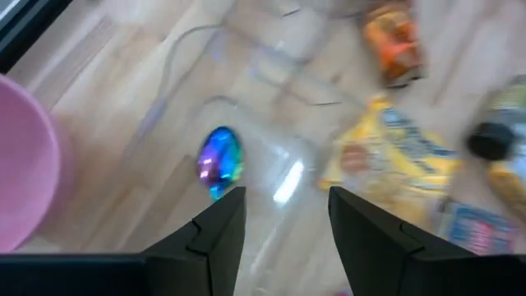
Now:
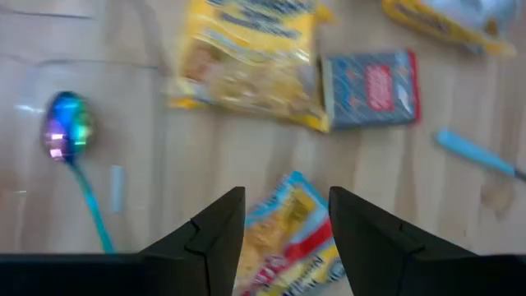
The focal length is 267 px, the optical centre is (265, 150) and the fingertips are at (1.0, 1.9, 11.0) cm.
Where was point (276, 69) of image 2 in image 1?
[410, 191]
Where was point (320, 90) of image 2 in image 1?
[437, 224]
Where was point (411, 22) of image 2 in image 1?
[506, 193]
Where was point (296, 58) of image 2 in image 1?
[428, 189]
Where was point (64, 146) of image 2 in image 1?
[211, 169]
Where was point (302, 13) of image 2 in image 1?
[443, 158]
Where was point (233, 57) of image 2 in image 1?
[381, 170]
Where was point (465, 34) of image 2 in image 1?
out of view
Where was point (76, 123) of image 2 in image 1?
[227, 157]
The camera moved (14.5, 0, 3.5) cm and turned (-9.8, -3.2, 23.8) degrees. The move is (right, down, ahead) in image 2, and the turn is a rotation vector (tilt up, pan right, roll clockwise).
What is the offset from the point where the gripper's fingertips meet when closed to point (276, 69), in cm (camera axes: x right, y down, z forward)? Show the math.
Match in image 1: (410, 191)
Lens distortion: small
With the camera's turn undone = (410, 191) rotated by (9.8, 3.2, -23.8) degrees = (426, 79)
Disparity in x = 426 − 276 = 150 px
Pixels from centre = 426 − 265 = 161 px
Depth = (focal length × move right − pixels from centre × move ahead) / disparity = (267 × 14.5 − 161 × 3.5) / 150 = (3871.5 − 563.5) / 150 = 3308 / 150 = 22.1 cm
Right of the camera = (x − centre x) × depth / focal length = (276 − 265) × 22.1 / 267 = 0.9 cm
Down from the camera = (y − centre y) × depth / focal length = (69 − 150) × 22.1 / 267 = -6.7 cm
From the fingertips = (right, down, depth) − fingertips = (0.9, -6.7, 22.1) − (1.0, 1.9, 11.0) = (-0.1, -8.6, 11.1) cm
Between the fingers? no
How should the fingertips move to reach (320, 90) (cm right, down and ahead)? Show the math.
Match in image 1: (437, 224)
Lens distortion: small
With the camera's turn undone = (437, 224) rotated by (9.8, 3.2, -23.8) degrees = (463, 100)
Disparity in x = 463 − 320 = 143 px
Pixels from centre = 463 − 265 = 198 px
Depth = (focal length × move right − pixels from centre × move ahead) / disparity = (267 × 14.5 − 198 × 3.5) / 143 = (3871.5 − 693) / 143 = 3178.5 / 143 = 22.2 cm
Right of the camera = (x − centre x) × depth / focal length = (320 − 265) × 22.2 / 267 = 4.6 cm
Down from the camera = (y − centre y) × depth / focal length = (90 − 150) × 22.2 / 267 = -5.0 cm
From the fingertips = (right, down, depth) − fingertips = (4.6, -5.0, 22.2) − (1.0, 1.9, 11.0) = (3.6, -6.9, 11.2) cm
Between the fingers? no
